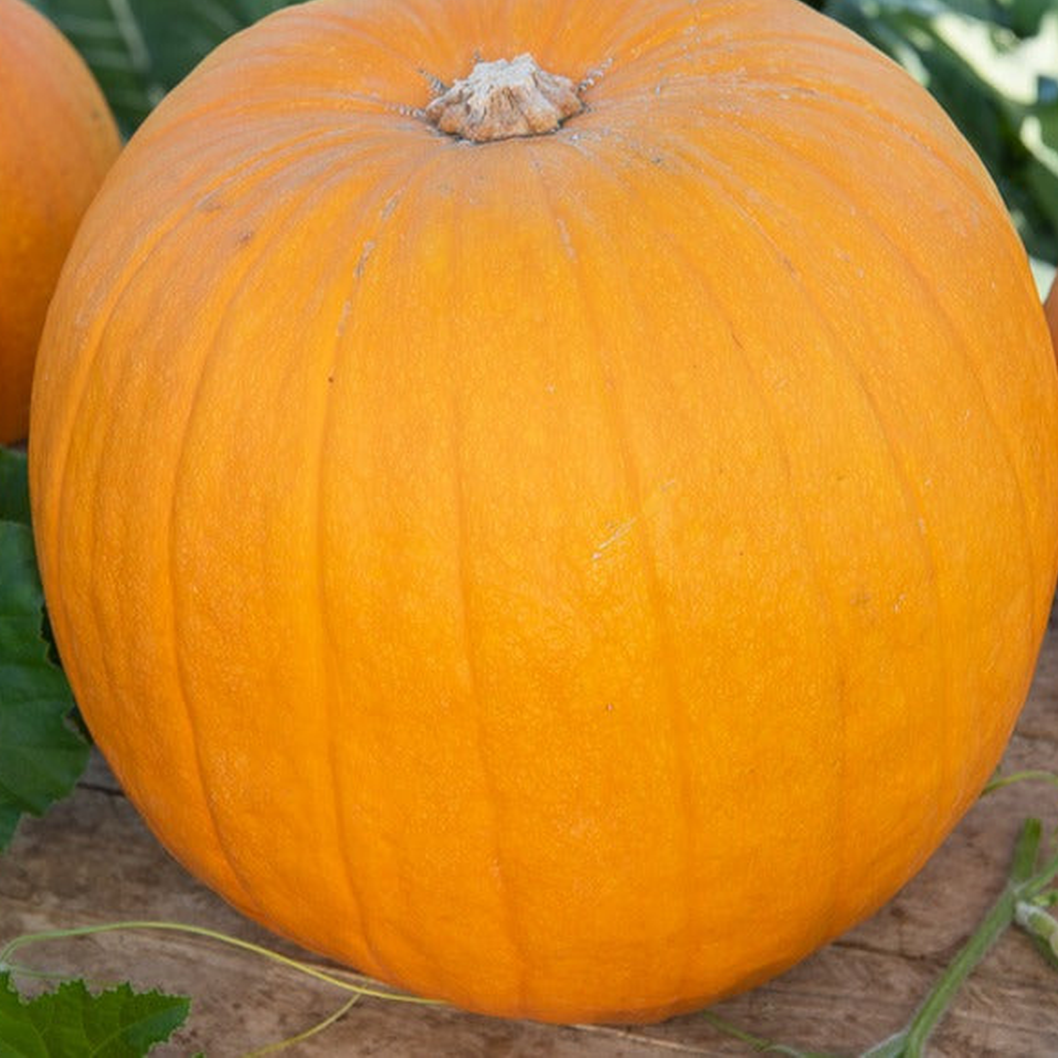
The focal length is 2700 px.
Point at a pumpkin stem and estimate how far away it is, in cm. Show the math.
Location: (505, 101)
Edges: (424, 112), (576, 92)
Apparent span = √((576 − 424)² + (112 − 92)²) = 153 px
Real span ≈ 4.9 cm
Depth = focal length × real span / apparent span = 2700 × 4.9 / 153 = 86.5 cm
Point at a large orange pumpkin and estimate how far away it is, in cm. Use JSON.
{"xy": [549, 481], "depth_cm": 79.7}
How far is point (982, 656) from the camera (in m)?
0.86
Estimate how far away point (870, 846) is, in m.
0.86
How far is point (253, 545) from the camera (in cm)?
81.9
